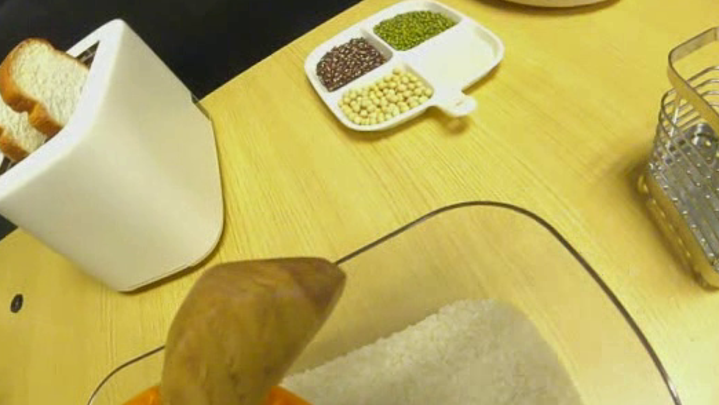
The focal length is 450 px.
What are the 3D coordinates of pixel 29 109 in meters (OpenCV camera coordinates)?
(-0.201, -0.068, 0.214)

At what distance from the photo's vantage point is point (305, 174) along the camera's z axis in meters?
0.359

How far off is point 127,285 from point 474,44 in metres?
0.379

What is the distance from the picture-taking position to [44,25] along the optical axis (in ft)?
1.284

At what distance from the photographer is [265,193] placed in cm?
36.2

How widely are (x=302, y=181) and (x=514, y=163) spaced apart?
168mm

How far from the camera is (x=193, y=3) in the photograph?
488 mm

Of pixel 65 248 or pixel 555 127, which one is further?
pixel 555 127

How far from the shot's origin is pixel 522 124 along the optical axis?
1.022 feet

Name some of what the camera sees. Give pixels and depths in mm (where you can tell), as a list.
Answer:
- rice (455, 397): 214 mm
- worktop (562, 135): 293 mm
- wooden spoon (232, 354)
- toaster (124, 182): 241 mm

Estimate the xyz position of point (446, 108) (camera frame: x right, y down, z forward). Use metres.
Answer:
(0.069, -0.078, 0.325)

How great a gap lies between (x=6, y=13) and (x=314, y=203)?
444 mm

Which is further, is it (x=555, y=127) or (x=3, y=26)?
(x=3, y=26)

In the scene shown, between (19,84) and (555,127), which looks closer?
(19,84)

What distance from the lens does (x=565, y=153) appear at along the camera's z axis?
0.934ft

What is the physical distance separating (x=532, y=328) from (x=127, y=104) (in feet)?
0.952

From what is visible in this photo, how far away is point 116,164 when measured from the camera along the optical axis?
0.231m

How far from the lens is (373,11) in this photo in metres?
0.468
